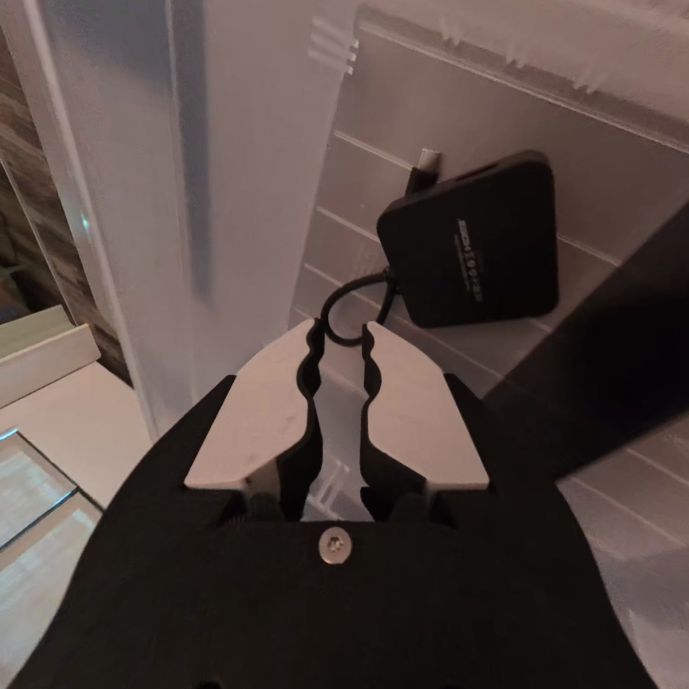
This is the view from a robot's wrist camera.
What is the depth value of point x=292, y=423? 7.7cm
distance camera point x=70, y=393 242.7cm
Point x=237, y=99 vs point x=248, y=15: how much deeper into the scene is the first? 2.0cm
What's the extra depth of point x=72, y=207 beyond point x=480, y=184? 16.6cm
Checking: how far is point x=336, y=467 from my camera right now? 28.2cm
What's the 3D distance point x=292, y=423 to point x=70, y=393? 330.0cm
